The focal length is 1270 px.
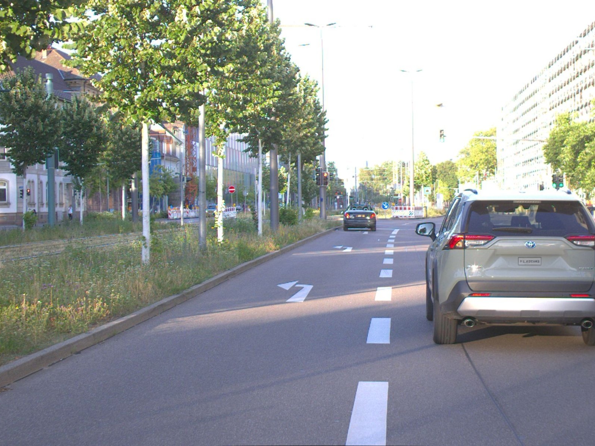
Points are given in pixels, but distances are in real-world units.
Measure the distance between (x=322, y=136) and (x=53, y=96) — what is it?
37.9 feet

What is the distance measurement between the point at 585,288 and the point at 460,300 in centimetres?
119

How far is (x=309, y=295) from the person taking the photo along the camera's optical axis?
20.2 meters

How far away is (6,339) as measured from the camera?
35.0ft

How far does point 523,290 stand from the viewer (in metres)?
12.0

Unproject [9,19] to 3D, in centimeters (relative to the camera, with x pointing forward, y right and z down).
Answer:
(1326, -299, -210)

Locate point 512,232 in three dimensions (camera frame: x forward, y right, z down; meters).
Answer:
(12.13, 2.05, 0.09)

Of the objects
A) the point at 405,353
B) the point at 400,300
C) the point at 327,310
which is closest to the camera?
the point at 405,353

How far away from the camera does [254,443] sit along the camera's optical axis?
8043 mm

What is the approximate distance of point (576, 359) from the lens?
12328mm

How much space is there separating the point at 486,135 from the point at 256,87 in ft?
155

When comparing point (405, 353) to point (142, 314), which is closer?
point (405, 353)

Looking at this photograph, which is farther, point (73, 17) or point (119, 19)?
point (119, 19)

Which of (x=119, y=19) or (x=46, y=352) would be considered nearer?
(x=46, y=352)

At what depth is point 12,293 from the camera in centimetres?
1601

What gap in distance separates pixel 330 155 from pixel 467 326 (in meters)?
51.1

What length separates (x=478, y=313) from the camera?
12028 mm

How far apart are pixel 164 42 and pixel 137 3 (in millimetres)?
1172

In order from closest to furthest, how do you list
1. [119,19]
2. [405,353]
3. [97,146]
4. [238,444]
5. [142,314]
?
[238,444], [405,353], [142,314], [119,19], [97,146]

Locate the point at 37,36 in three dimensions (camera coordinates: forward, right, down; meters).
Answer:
(13.28, -2.71, -1.93)

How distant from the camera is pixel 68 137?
178 ft

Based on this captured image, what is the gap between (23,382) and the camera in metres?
10.6

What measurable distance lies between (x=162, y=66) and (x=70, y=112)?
3117 centimetres
